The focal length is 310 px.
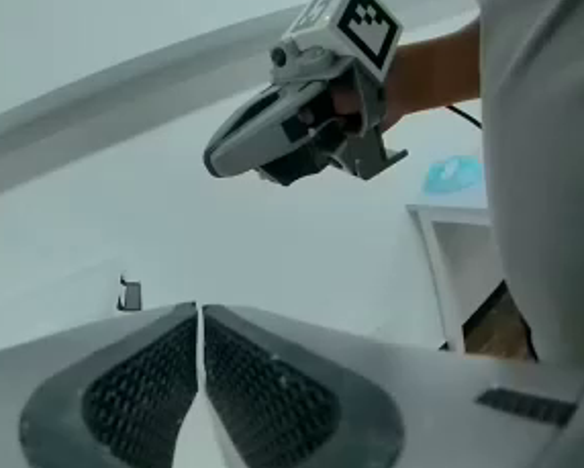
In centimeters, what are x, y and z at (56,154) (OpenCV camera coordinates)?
(-61.1, -18.4, 63.3)

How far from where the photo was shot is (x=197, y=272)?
0.85 meters

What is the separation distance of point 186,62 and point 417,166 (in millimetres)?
897

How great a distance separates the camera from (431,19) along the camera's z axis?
1.06 m

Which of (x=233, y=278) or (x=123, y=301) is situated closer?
(x=123, y=301)

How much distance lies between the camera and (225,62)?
2.557 feet

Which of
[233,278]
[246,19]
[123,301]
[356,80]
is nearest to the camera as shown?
[356,80]

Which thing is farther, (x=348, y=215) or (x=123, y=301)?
(x=348, y=215)

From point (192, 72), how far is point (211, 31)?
0.17 metres

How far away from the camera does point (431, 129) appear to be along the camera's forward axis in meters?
1.17

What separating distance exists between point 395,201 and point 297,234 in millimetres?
398

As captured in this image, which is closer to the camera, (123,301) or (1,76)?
(1,76)

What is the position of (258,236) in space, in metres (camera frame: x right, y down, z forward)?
(-0.096, 0.007, 0.914)

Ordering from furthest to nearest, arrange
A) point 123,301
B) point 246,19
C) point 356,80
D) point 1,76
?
point 123,301 → point 246,19 → point 1,76 → point 356,80

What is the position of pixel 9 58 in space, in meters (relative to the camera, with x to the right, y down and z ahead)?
(-0.598, -0.355, 0.404)

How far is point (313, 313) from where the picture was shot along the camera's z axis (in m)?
1.04

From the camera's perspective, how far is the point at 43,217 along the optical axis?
649mm

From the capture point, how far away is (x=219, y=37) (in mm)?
663

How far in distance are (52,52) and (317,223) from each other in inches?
34.30

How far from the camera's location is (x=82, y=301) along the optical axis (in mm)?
728

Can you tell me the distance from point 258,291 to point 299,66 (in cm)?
78.3

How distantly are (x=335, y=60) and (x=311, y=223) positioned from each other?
77.3cm

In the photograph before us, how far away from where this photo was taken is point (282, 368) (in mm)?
75
